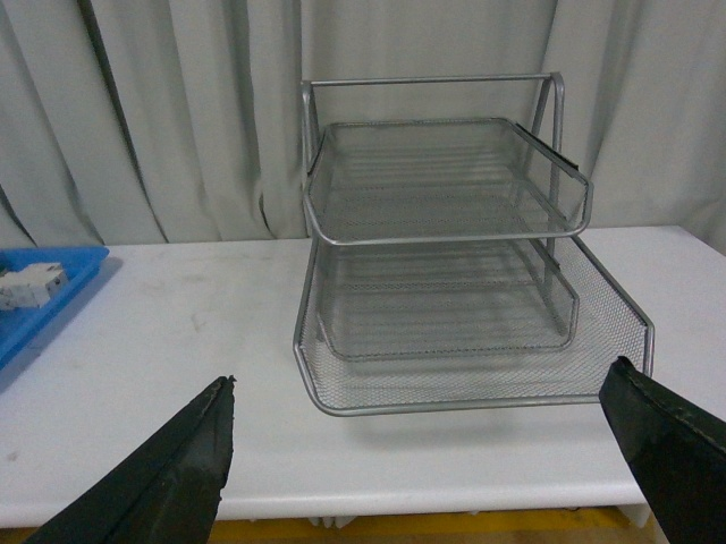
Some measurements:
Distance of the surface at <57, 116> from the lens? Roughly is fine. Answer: 61 cm
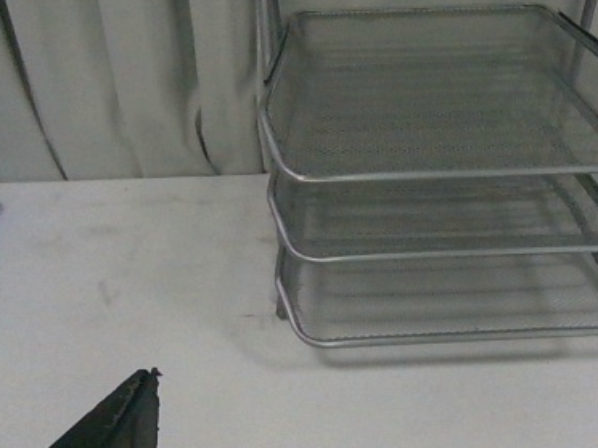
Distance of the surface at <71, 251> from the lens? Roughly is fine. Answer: 63 cm
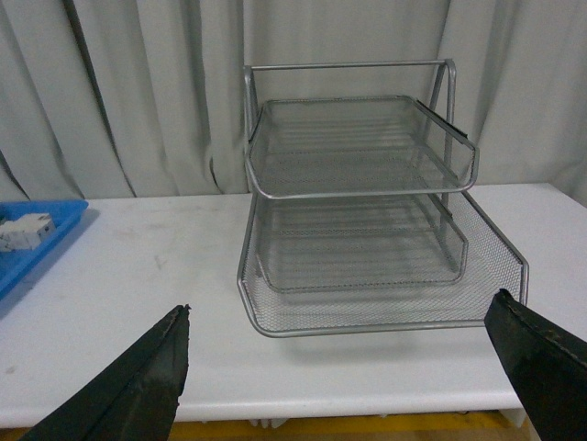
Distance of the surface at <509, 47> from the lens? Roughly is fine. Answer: 57 cm
